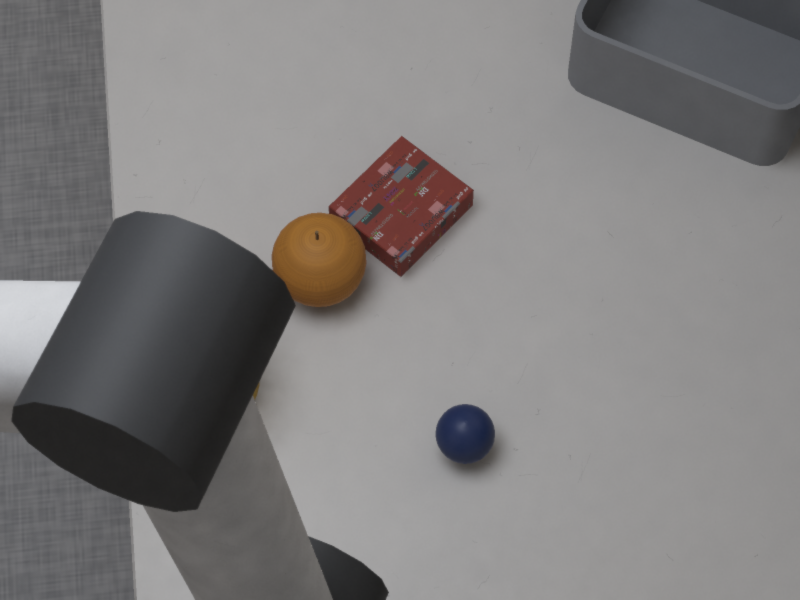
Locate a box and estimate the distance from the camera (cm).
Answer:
(403, 205), 153.0 cm

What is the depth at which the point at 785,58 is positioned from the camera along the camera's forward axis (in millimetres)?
1616

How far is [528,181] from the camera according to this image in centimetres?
156.8

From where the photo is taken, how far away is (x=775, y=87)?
1.604m

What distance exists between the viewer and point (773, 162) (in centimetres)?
157.2

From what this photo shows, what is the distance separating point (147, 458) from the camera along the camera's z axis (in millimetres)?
860

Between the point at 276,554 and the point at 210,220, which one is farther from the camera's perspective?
the point at 210,220

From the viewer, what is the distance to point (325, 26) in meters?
1.634

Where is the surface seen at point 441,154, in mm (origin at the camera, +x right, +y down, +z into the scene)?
(32, -114, 1580)

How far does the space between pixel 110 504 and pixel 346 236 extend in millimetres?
871

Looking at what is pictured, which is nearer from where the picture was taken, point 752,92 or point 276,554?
point 276,554

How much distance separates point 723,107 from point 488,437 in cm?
31.8

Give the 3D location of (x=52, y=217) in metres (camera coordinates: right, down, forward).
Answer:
(-0.417, -0.099, 2.422)

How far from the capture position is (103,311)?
2.849 feet

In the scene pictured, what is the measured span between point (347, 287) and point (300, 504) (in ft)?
0.535

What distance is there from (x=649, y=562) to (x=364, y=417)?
0.231 meters

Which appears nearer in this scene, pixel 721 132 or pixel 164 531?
pixel 164 531

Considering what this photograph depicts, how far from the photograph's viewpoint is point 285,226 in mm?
1498
